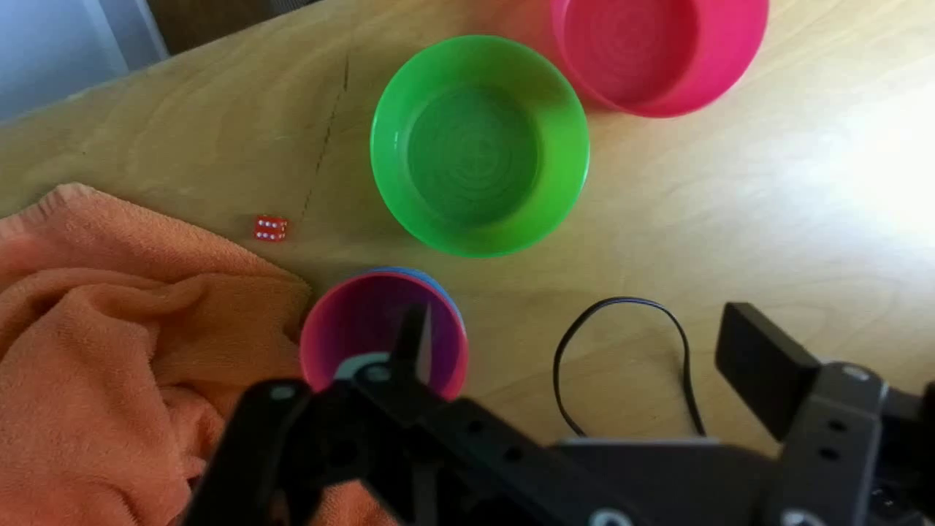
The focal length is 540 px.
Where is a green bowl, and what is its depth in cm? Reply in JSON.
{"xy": [395, 150], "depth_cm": 31.9}
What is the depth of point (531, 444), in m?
0.086
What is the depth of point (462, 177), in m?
0.336
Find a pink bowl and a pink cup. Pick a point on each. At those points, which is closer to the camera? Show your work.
Pink bowl: pixel (732, 51), depth ≈ 30.9 cm
Pink cup: pixel (346, 317), depth ≈ 26.2 cm
Compare the depths: 26.2 < 30.9
Closer: pink cup
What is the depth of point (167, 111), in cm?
32.4
